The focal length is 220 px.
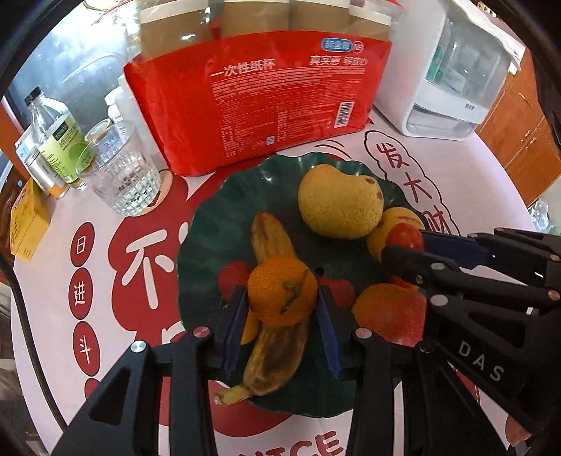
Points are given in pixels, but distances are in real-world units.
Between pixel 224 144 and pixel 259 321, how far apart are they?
0.168 metres

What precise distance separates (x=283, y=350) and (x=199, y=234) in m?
0.116

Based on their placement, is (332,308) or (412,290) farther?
(412,290)

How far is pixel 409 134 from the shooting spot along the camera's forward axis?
274 mm

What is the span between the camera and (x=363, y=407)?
0.141ft

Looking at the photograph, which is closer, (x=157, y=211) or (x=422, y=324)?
(x=422, y=324)

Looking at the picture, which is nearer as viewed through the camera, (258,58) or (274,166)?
(258,58)

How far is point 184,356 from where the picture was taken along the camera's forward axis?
2.43 inches

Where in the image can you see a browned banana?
(274, 344)

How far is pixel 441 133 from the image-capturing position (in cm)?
28.4

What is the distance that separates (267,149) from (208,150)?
0.070 metres

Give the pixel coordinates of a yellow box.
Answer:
(27, 224)

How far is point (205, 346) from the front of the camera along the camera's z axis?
0.231 feet

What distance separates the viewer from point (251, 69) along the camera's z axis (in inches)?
5.34

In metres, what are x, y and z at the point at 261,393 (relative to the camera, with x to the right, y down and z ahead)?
(-0.012, 0.105, 0.118)

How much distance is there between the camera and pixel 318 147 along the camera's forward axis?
257 millimetres

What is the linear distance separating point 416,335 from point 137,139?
0.948 feet

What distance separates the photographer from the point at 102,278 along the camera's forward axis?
178mm

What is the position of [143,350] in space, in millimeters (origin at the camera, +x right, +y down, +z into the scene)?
(-52, 43, 62)

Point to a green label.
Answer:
(59, 140)

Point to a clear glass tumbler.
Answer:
[122, 175]

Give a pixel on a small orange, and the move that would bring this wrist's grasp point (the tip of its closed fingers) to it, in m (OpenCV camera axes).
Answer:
[280,291], offset (0.001, -0.010, -0.031)
